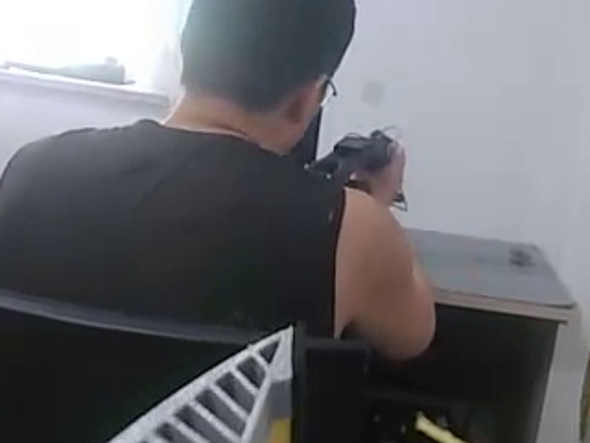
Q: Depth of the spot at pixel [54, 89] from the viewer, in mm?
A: Roughly 2108 mm from the viewpoint.
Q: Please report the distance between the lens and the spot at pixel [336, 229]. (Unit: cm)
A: I'd say 84.9 cm.
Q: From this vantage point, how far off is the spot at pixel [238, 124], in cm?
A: It's roughly 89.8 cm from the lens.
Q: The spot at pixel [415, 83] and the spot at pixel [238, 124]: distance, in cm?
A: I get 103.5 cm.
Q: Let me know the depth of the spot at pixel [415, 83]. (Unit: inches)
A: I'd estimate 73.1 in.
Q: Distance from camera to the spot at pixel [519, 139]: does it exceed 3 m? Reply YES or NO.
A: NO
